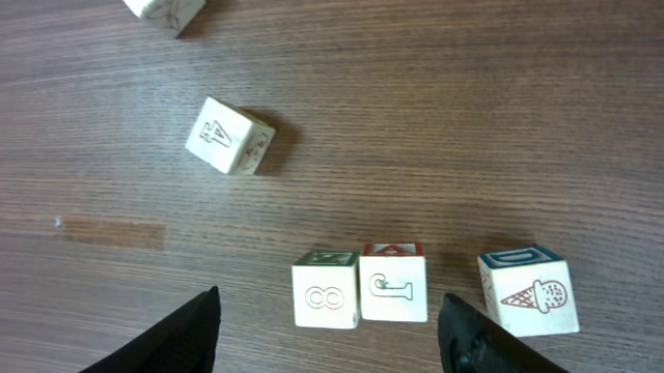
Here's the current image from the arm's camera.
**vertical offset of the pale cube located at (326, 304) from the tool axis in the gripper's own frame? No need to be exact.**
Down: 4 cm

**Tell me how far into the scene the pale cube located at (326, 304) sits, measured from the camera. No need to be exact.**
About 16 cm

